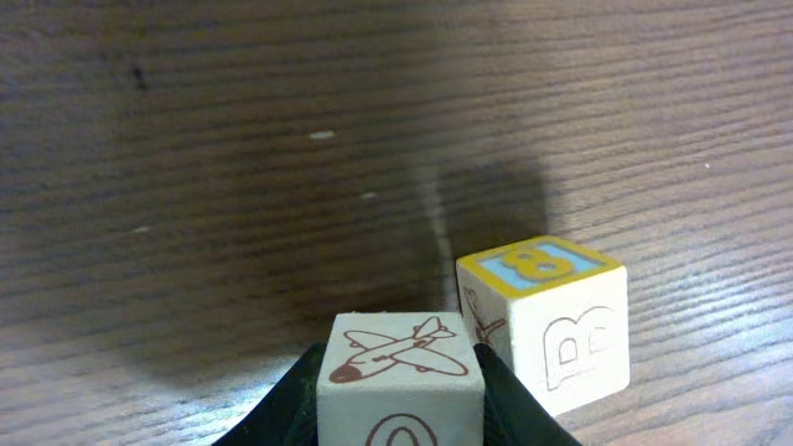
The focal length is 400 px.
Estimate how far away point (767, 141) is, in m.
0.130
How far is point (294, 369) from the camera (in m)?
0.078
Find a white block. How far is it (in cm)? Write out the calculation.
Position in the image: (400, 383)
Edge pixels: (319, 379), (482, 379)
Size in the image = 482 − 319 = 163 px
True size ≈ 3.0 cm
Depth = focal length × true size ÷ size in the image = 400 × 3.0 ÷ 163 = 7.4 cm
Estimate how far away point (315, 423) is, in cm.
7.5
